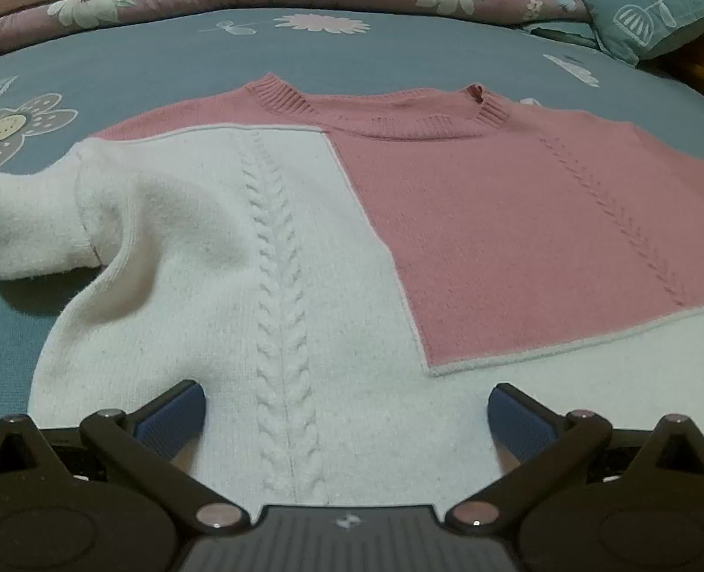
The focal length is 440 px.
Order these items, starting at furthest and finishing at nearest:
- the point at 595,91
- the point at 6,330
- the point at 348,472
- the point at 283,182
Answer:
the point at 595,91 → the point at 283,182 → the point at 6,330 → the point at 348,472

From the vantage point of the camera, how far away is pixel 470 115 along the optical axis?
336 mm

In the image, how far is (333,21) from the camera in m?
0.610

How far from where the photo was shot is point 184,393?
0.407 feet

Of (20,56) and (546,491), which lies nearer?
(546,491)

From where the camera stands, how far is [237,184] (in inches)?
8.95

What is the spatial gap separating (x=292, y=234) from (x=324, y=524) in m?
0.159

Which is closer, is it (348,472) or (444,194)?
(348,472)

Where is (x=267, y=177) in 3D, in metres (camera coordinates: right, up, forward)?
(-0.047, 0.060, 0.235)

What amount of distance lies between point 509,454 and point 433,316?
0.066 m

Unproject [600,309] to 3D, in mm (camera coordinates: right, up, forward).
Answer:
(123, -12, 190)

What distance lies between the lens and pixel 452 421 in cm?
14.5

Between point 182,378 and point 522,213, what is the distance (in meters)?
0.205

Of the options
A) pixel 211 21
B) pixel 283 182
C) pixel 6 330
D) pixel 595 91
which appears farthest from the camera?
pixel 211 21

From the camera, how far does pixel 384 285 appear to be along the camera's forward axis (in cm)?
18.8

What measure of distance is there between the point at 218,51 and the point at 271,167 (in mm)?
329

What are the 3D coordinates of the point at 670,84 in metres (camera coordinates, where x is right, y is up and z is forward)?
(0.692, 0.433, 0.679)

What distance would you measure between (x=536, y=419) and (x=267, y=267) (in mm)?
130

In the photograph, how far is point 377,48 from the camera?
497 mm

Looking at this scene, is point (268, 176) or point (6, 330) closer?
point (6, 330)

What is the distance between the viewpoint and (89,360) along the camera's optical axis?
14.2cm

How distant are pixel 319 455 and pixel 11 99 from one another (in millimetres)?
545

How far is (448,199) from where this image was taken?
0.810 feet
